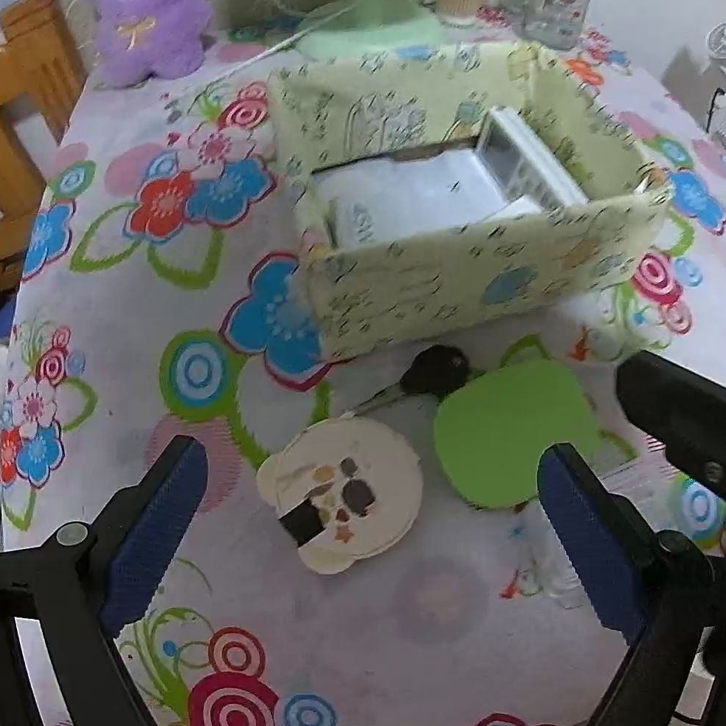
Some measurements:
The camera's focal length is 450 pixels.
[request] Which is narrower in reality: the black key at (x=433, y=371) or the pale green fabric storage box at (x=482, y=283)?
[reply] the black key
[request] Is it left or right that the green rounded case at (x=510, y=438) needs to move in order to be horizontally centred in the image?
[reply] left
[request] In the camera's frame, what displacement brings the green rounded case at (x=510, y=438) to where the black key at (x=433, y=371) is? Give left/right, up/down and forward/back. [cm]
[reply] 4.0 cm left, 3.5 cm up and 2.2 cm forward
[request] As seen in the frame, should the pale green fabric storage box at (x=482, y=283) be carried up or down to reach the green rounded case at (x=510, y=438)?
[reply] down
